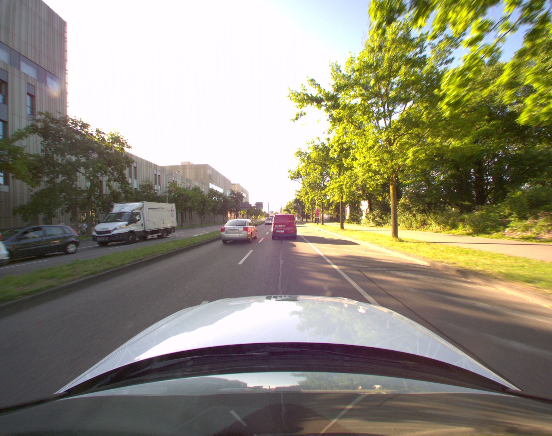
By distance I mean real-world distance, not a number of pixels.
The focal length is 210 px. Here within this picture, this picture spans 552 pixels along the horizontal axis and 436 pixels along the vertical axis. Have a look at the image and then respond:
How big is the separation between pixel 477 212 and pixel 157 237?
23.7 metres

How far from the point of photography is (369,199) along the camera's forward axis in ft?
99.4

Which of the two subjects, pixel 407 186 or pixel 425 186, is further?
pixel 407 186

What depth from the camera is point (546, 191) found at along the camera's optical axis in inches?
409

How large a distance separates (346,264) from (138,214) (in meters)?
14.8

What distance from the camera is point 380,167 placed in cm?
1122

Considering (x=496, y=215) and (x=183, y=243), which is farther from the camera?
(x=496, y=215)

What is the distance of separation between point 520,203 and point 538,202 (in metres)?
0.97

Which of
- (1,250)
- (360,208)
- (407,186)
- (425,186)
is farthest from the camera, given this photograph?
(360,208)

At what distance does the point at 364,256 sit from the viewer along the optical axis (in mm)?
7950

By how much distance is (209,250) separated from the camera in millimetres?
9608

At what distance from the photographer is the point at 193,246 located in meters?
10.4

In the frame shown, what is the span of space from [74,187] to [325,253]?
23071 mm

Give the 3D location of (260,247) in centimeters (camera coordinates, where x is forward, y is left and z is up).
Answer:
(1041, 99, -155)

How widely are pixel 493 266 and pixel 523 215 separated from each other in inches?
384

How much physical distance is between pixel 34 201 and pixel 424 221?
115 feet

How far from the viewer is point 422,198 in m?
18.1

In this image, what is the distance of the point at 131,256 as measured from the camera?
6.69m

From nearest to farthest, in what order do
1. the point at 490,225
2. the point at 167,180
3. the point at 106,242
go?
the point at 490,225 < the point at 106,242 < the point at 167,180

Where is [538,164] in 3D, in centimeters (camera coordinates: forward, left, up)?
(1298, -1624, 326)

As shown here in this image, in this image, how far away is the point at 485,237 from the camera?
10755 mm

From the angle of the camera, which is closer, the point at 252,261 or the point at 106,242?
the point at 252,261

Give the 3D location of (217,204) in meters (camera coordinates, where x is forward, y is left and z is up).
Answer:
(60.17, 18.08, 3.62)
